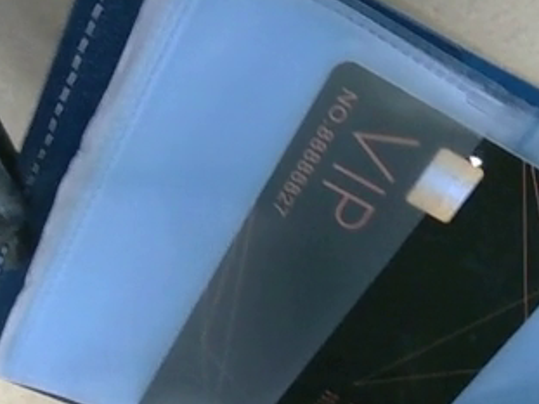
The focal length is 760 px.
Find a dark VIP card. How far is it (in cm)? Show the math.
Position in the image: (330, 224)
Edge pixels: (240, 231), (355, 302)
Size in pixels = sqrt((355 - 240)**2 + (302 - 231)**2) = 135 px
Real size ~ 2.5 cm
Distance from the camera = focal length * real size / size in pixels = 760 * 2.5 / 135 = 14.1 cm
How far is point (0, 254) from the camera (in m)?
0.141
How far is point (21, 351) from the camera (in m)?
0.150
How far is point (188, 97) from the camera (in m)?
0.120
